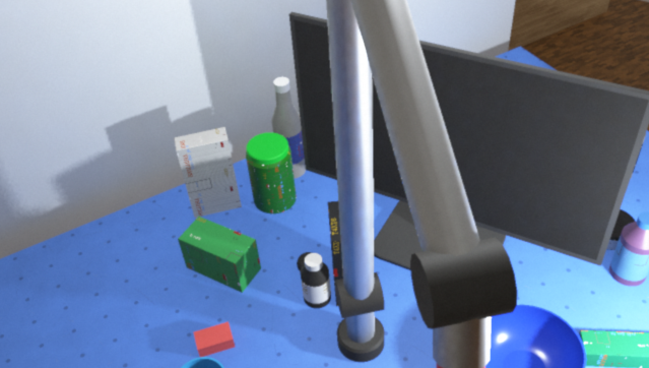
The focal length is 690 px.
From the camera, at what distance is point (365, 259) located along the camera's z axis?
98.9 centimetres

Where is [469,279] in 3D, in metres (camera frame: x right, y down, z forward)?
(0.108, 0.071, 0.520)

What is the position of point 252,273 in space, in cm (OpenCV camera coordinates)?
(-13.3, 16.6, 127.6)

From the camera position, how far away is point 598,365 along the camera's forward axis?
1114 millimetres

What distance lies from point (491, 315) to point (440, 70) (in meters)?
0.588

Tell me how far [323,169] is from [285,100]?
0.507 ft

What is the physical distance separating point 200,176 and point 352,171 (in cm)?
55.0

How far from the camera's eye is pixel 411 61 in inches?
22.54

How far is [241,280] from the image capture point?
4.082 ft

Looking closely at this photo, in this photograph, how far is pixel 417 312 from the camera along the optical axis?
1212 millimetres

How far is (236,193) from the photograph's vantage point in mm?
1394

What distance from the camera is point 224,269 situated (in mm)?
1241

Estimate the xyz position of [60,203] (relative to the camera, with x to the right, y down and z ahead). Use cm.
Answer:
(-54.6, 4.1, 141.8)

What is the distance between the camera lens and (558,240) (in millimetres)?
1164

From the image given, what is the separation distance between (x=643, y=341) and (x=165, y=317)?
31.42 inches

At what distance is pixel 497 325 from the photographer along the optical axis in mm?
1146

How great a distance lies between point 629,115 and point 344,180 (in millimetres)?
404
